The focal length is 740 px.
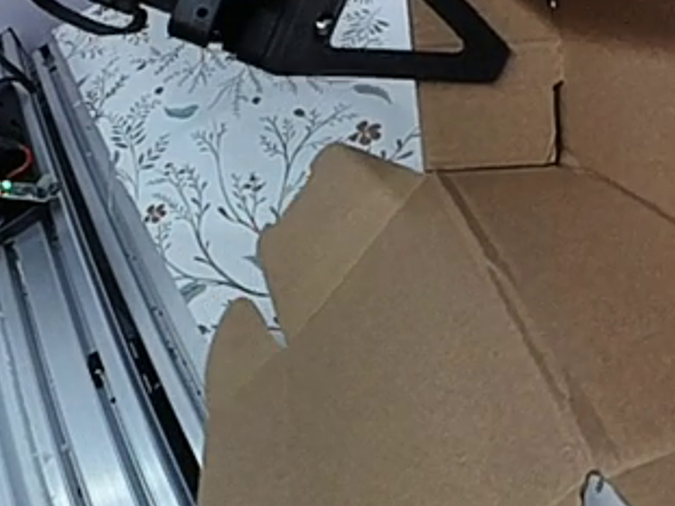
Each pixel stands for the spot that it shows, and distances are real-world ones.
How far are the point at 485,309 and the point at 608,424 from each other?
5.4 centimetres

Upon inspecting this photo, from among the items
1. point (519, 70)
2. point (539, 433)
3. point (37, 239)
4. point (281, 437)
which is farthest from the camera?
point (37, 239)

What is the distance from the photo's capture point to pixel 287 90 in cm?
46.1

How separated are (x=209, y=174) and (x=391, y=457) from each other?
0.962ft

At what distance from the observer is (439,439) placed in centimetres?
15.1

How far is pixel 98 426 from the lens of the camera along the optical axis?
0.334 meters

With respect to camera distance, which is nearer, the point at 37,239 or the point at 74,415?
the point at 74,415

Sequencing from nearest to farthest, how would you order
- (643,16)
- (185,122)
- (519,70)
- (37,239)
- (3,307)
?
(643,16) < (519,70) < (3,307) < (37,239) < (185,122)

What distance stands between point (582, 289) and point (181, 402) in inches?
8.81

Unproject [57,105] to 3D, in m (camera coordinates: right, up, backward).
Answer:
(-0.213, 0.114, -0.532)

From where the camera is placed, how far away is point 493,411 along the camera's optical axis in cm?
14.1

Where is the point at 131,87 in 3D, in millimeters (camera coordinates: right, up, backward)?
(-150, 121, -517)

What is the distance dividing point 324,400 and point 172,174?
0.859 ft

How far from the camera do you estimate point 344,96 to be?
44.3cm

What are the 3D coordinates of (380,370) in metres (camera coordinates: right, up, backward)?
(0.011, -0.031, -0.192)

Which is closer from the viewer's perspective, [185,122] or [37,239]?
[37,239]

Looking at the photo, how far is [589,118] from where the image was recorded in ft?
0.767

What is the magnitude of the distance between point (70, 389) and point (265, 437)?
165 mm

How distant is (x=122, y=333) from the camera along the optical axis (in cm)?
37.0

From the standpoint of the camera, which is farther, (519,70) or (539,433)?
(519,70)

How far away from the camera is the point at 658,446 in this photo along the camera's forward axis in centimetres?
10.7

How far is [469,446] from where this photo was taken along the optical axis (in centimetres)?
14.1

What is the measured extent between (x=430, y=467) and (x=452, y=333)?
36 mm
